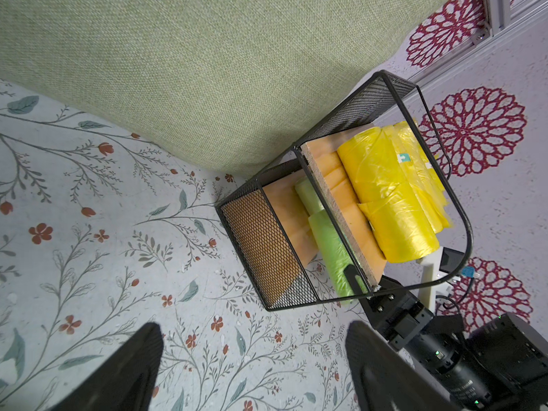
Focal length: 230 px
Question: Up or down in the image: which way must the yellow roll at (391, 207) move to reach the green cushion at (220, 77)?
Answer: up

Question: Could you check if the green cushion at (220, 77) is to the left or right of the yellow roll at (391, 207) in this image?
Answer: left

